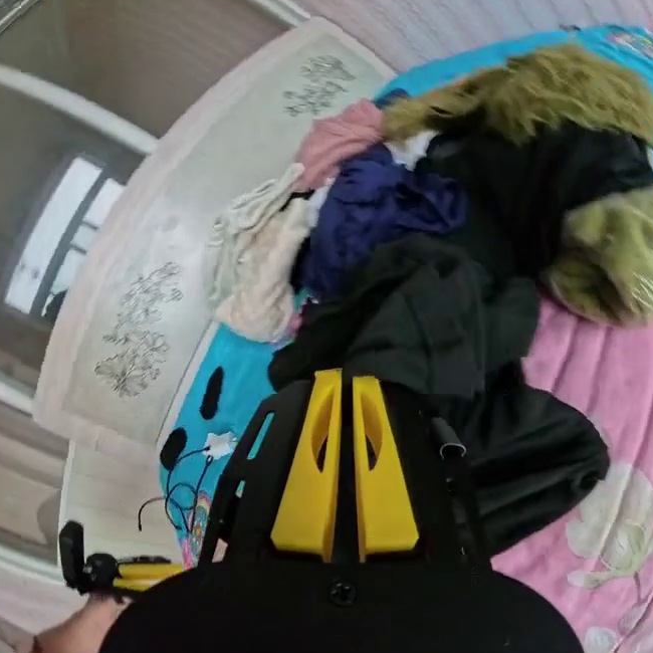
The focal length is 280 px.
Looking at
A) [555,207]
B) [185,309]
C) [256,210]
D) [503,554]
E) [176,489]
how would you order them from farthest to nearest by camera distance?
1. [185,309]
2. [176,489]
3. [256,210]
4. [555,207]
5. [503,554]

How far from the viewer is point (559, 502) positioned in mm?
171

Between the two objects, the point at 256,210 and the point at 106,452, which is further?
the point at 106,452

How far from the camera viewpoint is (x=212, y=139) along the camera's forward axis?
939mm

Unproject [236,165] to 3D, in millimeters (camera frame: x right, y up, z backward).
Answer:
(-350, 634, -996)

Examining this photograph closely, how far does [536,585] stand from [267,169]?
1332 mm

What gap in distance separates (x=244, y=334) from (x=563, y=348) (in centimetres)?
66.5

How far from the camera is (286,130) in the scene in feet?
3.42

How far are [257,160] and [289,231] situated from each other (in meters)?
0.64

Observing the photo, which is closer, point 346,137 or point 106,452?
point 346,137

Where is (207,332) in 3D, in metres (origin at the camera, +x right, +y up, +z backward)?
(-0.454, -0.011, -1.031)

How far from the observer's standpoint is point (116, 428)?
35.19 inches

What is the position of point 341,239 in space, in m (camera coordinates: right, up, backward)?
(0.025, 0.160, -0.511)

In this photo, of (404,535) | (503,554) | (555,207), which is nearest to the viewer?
(404,535)

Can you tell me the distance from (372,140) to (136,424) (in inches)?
49.48

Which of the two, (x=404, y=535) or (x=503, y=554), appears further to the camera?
(x=503, y=554)

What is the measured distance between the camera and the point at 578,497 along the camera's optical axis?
16.4 cm

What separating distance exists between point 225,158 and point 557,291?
3.745 feet

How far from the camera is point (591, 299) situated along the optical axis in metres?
0.23

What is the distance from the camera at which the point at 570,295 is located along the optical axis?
0.837 ft

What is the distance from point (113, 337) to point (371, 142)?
1.05 meters

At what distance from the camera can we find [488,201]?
1.109 ft

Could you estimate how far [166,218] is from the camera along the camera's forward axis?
924mm
